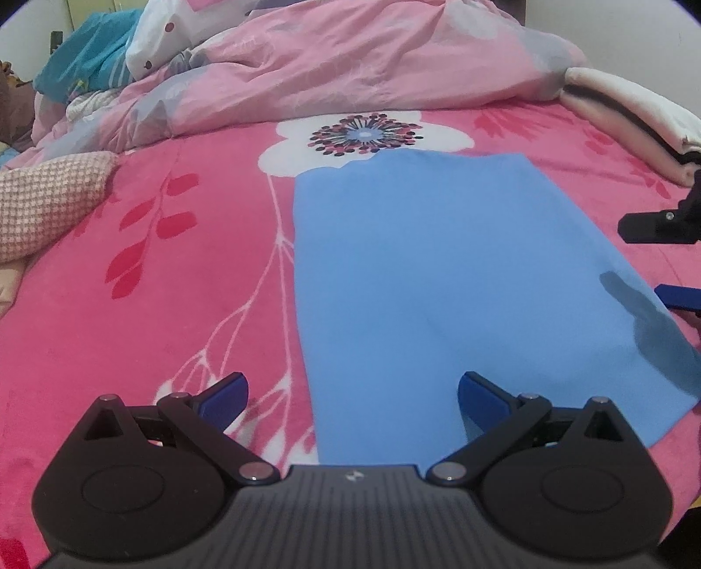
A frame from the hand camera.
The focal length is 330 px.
**Taking point <619, 366> as the reference, how far behind it is point <182, 110> in depth in inches?**
About 10.9 in.

**Find a folded blue cloth and give the pixel. Answer not visible if you can't see it.**
<420, 279>

**Can you tell how far the pink quilt at <350, 66> is from the camera in inches? Answer not visible if you can't see it.**
It's roughly 15.3 in from the lens.

**What's the difference between how far point <259, 63> is and how far point <411, 208> is from the camera in inches?**
Around 7.7 in, I think.

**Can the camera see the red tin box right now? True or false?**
false

